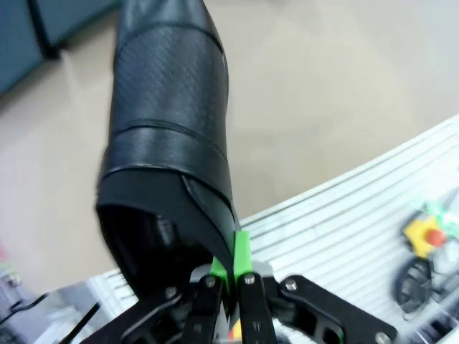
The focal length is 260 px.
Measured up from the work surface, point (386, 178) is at 0.0 inches.
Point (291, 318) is 16.2 inches above the work surface.
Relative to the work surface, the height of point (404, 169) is 0.0 inches.
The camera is 19.8 inches above the work surface.
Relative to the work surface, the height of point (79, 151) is 5.6 inches.
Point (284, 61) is 5.6 inches above the work surface.
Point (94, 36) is 5.7 inches above the work surface.
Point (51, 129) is 5.7 inches above the work surface.
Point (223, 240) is 15.5 inches above the work surface.
